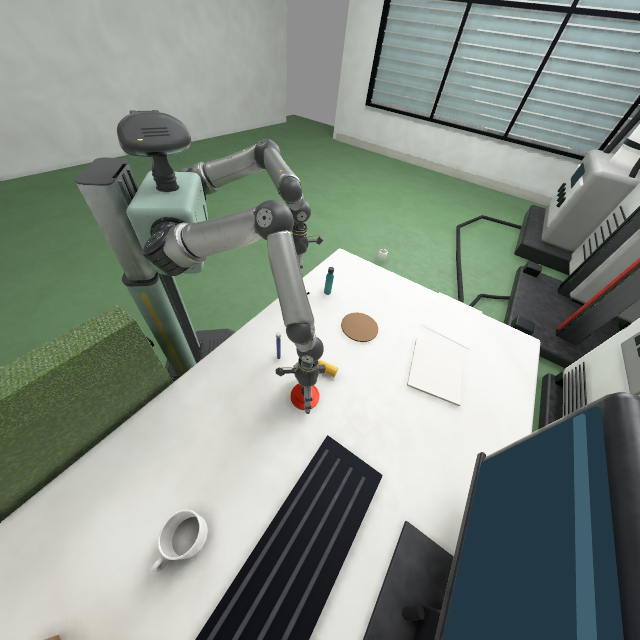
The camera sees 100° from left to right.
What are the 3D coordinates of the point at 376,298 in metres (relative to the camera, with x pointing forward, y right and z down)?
(1.355, 0.287, -0.109)

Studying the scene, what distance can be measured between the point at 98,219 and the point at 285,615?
115.0cm

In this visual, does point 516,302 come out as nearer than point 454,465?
No

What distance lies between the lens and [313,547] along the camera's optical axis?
67.1 cm

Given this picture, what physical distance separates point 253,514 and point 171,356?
0.894 meters

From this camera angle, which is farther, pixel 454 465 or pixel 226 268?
pixel 226 268

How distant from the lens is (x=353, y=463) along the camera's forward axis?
2.661ft

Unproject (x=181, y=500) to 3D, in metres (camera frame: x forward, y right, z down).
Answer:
(0.721, -0.375, 0.488)

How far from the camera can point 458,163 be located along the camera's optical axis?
4866mm

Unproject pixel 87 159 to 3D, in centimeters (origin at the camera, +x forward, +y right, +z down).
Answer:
(372.3, -324.6, -224.1)

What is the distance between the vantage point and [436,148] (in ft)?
16.142

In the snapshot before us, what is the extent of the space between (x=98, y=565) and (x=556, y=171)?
6.299 m

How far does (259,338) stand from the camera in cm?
111.0

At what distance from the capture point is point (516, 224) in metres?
3.775

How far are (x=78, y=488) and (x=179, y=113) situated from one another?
5595mm

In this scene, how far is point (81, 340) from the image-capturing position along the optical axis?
665 mm

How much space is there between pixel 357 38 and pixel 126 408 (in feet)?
21.474

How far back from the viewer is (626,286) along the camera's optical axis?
179.8cm

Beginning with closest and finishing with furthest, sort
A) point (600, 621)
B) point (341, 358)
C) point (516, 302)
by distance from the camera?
point (600, 621) < point (341, 358) < point (516, 302)

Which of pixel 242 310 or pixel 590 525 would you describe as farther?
pixel 242 310

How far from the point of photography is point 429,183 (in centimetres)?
462.9

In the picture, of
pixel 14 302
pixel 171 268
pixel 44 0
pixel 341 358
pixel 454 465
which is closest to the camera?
pixel 171 268

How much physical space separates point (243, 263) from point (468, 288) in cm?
228.1
